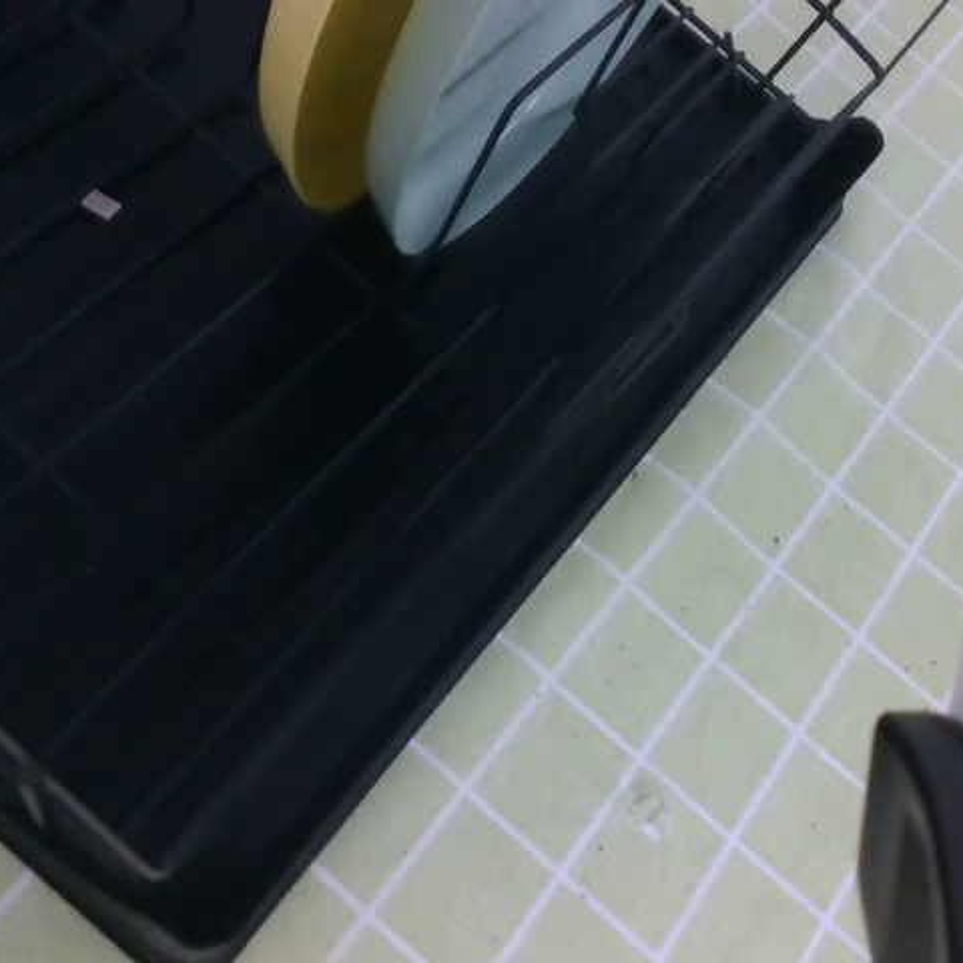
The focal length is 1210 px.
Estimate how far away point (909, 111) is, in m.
0.579
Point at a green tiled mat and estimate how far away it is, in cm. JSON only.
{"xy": [763, 564], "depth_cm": 45.2}
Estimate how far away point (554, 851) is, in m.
0.389
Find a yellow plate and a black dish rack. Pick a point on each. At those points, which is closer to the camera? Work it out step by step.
Yellow plate: at (326, 101), depth: about 34.3 cm
Black dish rack: at (263, 502), depth: about 38.0 cm
Compare the depths: 34.3 < 38.0
Closer: yellow plate
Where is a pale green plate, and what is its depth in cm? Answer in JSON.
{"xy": [466, 121], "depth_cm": 36.0}
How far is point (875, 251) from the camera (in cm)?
53.5
